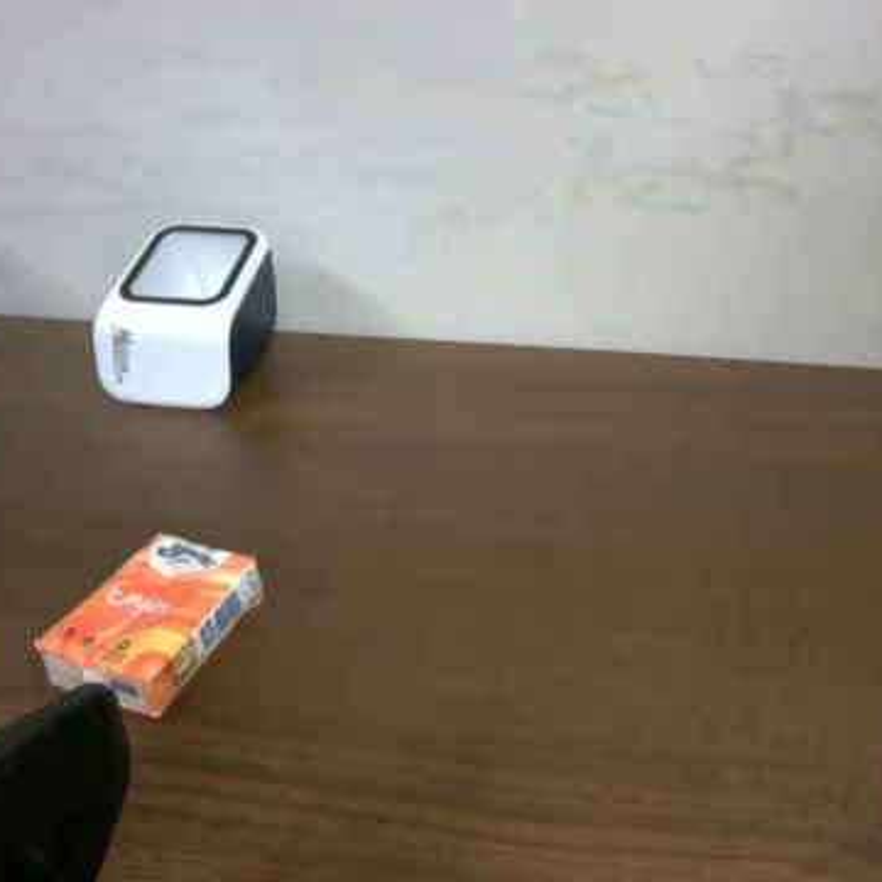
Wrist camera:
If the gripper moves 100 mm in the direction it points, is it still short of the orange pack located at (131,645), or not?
Yes.
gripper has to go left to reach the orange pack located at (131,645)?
Yes.
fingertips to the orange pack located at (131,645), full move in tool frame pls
Left: 141 mm / down: 121 mm / forward: 163 mm.
